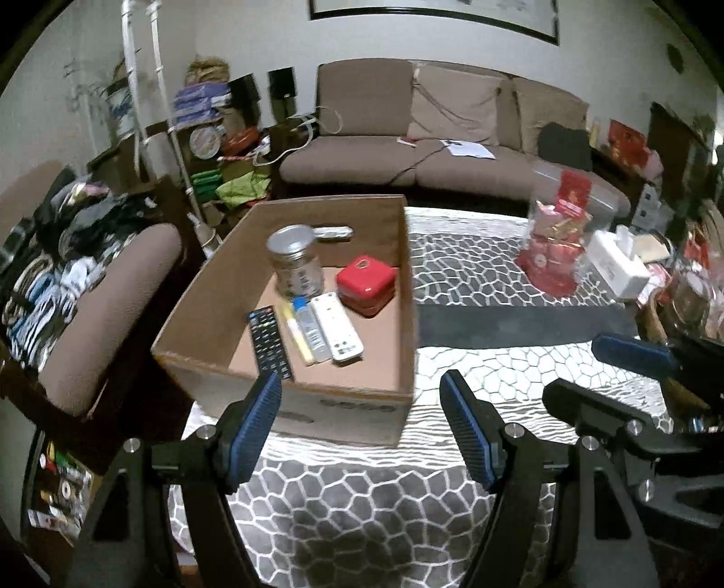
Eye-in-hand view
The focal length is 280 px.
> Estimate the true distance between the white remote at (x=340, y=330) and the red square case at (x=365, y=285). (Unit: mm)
69 mm
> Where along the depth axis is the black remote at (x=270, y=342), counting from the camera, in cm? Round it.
36 cm
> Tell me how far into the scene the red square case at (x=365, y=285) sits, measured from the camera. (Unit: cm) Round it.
37 cm
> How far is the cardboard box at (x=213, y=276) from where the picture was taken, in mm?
316 mm
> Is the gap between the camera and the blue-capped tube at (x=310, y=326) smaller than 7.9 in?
no
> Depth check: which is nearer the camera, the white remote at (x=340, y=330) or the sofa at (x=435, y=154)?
the white remote
